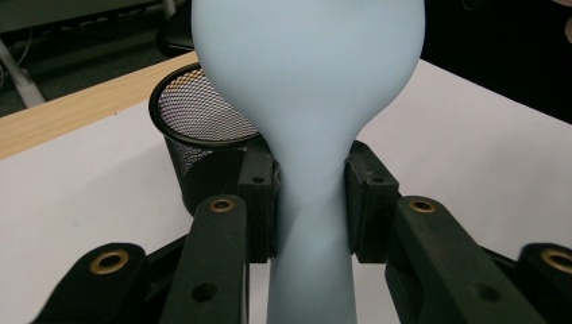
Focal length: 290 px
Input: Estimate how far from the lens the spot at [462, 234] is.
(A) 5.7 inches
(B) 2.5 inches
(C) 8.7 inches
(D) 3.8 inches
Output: B
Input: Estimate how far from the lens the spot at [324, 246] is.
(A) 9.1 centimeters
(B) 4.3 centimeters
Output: A
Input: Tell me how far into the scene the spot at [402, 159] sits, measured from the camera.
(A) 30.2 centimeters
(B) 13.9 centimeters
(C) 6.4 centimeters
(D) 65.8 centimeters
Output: A
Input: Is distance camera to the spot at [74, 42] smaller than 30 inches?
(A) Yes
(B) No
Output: B
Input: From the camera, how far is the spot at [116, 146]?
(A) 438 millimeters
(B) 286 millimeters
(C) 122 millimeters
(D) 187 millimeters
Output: B
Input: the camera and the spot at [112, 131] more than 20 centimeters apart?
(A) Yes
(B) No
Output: A
